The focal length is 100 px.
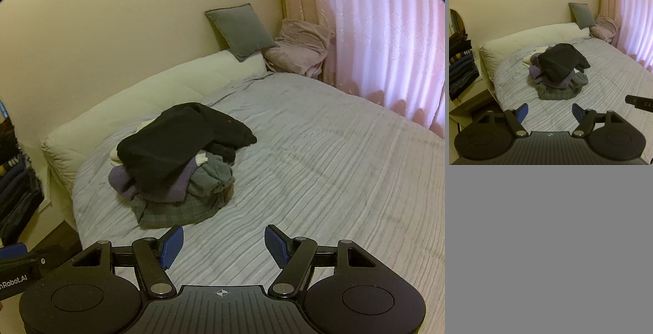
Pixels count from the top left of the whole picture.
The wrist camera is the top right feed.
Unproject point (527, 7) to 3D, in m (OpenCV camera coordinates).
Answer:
(-0.229, -0.735, 0.722)

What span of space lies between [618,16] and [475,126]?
2.01 m

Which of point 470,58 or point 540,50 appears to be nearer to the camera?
point 470,58

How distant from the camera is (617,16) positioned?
43.69 inches

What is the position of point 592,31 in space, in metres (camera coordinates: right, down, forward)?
(0.667, -0.826, 1.315)

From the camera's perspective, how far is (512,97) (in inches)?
21.77

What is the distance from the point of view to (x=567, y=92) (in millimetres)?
561

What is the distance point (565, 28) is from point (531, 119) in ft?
3.68

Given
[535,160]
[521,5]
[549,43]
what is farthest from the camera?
[549,43]

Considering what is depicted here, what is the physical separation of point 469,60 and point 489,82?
40.7 cm

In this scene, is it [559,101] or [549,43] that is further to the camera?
[549,43]

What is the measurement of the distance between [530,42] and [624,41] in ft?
5.36

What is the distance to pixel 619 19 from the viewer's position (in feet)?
3.67

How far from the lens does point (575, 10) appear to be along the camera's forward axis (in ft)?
3.40

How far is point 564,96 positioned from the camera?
0.56 metres

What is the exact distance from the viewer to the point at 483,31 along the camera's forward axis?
621mm

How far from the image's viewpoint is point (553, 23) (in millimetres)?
1036
